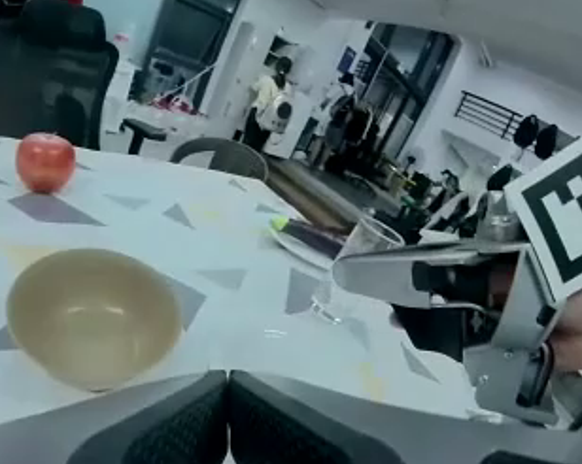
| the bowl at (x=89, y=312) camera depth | 17.7 cm |
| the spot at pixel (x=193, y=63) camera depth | 336.0 cm |
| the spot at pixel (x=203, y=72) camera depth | 349.6 cm |
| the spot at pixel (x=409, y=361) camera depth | 36.5 cm |
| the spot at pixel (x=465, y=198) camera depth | 253.5 cm |
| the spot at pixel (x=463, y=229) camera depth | 220.3 cm |
